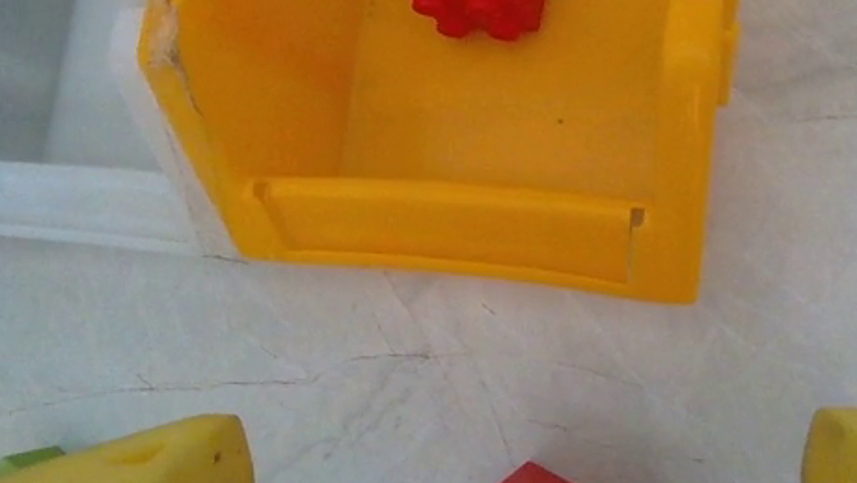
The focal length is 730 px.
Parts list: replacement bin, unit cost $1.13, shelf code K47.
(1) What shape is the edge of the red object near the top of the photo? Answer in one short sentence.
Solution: Its edge is bumpy, with rounded teeth like a gear.
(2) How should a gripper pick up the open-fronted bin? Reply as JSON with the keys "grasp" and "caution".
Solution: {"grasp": "Pinch one of the thin upright walls or the low front lip, with one finger on each side.", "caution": "Keep it level while lifting so that what is inside doesn't slide out of the front."}
(3) My fingers vs the orange container at pixel 449,228: how far apart, left to right?
Solution: left 1.7 cm
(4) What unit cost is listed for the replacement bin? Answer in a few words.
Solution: $1.13
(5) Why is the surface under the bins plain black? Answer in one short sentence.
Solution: The surface isn't black; it is pale grey-white with darker vein-like lines.
(6) Would the hand remain short of the orange container at pixel 449,228 following a 10 cm forward move along its axis?
Solution: no
